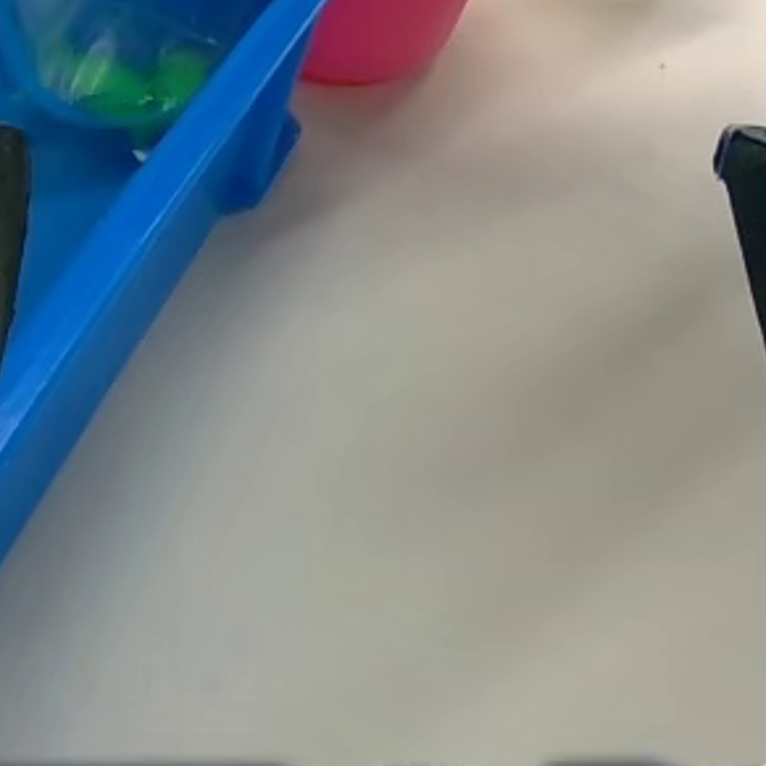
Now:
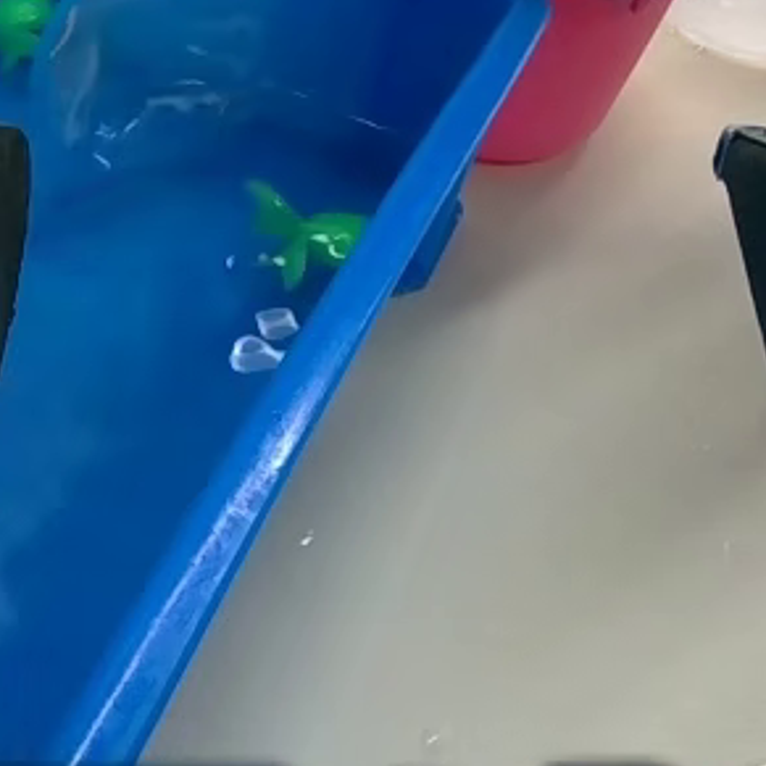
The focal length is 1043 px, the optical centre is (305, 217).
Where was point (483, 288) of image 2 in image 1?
[317, 207]
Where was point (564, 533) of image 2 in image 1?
[382, 439]
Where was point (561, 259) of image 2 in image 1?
[398, 178]
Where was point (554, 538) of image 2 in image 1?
[371, 444]
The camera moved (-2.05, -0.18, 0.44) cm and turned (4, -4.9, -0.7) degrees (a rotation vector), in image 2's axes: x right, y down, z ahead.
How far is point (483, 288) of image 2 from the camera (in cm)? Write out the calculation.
Same point in image 1: (317, 207)
Lens distortion: small
Corrected for the turn = (317, 207) rotated by (-4, 4.9, 0.7) degrees = (406, 281)
Shift in x = 406 - 483 = -77 px
Pixels from centre = 406 - 305 = 101 px
Depth = (focal length * move right - pixels from centre * move ahead) / shift = (1043 * (-2.05) - 101 * 0.44) / (-77) = (-2138.15 - 44.44) / (-77) = -2182.59 / (-77) = 28.3 cm
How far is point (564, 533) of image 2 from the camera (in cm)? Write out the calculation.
Same point in image 1: (382, 439)
Lens distortion: small
Corrected for the turn = (382, 439) rotated by (-4, 4.9, 0.7) degrees = (471, 521)
Shift in x = 471 - 564 = -93 px
Pixels from centre = 471 - 305 = 166 px
Depth = (focal length * move right - pixels from centre * move ahead) / shift = (1043 * (-2.05) - 166 * 0.44) / (-93) = (-2138.15 - 73.04) / (-93) = -2211.19 / (-93) = 23.8 cm
